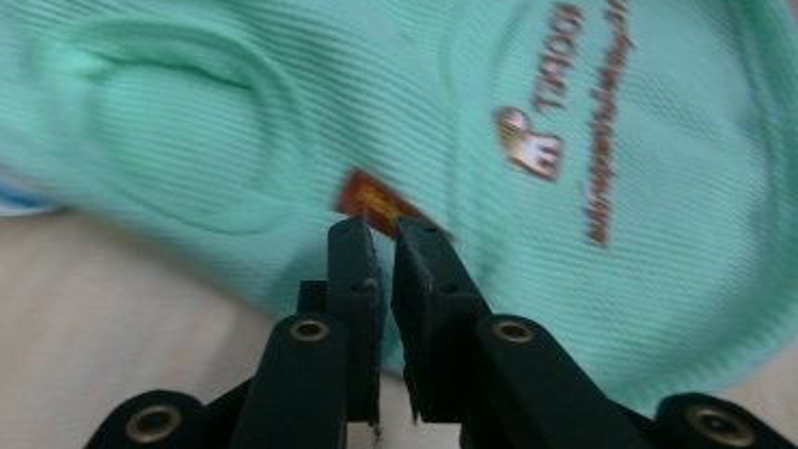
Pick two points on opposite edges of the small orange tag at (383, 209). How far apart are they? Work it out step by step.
Real span: about 1.0 cm
Edges: (373, 228), (393, 192)
Span in the image = sqrt((393 - 373)^2 + (228 - 192)^2) = 41 px
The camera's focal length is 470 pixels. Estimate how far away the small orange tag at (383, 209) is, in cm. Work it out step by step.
Distance = focal length * real span / span in the image = 470 * 1.0 / 41 = 11.5 cm
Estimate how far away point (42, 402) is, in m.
0.109
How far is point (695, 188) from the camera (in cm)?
12.9
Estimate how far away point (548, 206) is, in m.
0.117
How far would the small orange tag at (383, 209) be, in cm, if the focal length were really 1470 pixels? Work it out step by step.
Distance = focal length * real span / span in the image = 1470 * 1.0 / 41 = 35.9 cm
